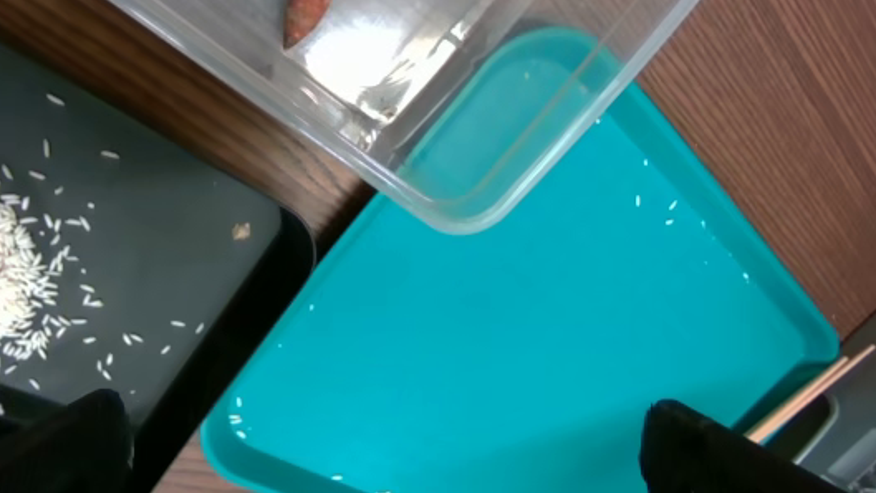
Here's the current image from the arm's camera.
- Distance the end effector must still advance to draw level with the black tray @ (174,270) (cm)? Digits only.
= 15.0
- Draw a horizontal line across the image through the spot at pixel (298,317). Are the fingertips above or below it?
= Below
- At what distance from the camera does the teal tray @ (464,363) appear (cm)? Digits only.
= 33.1
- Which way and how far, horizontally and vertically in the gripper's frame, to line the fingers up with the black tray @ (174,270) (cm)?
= left by 10.1, down by 5.7
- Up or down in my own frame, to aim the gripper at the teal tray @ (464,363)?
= down
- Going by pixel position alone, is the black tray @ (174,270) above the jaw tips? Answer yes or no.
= Yes
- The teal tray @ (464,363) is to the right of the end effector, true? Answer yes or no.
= Yes
